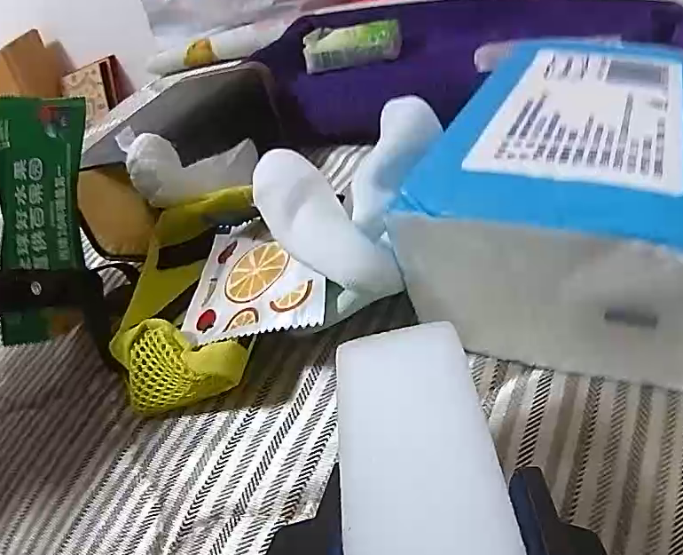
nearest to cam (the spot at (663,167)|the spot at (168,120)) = the spot at (663,167)
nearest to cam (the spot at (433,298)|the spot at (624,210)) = the spot at (624,210)
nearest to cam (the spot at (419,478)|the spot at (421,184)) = the spot at (419,478)
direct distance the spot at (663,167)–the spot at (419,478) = 10.8 cm
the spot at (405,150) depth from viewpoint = 18.0 cm
